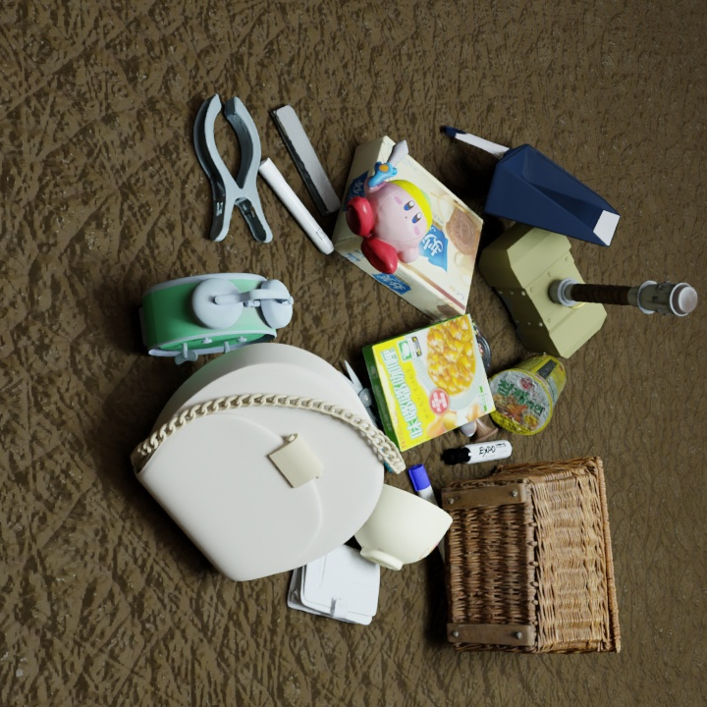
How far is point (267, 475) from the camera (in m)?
0.82
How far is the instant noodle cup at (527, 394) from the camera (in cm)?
127.7
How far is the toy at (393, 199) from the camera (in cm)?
105.8
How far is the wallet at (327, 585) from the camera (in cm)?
99.6
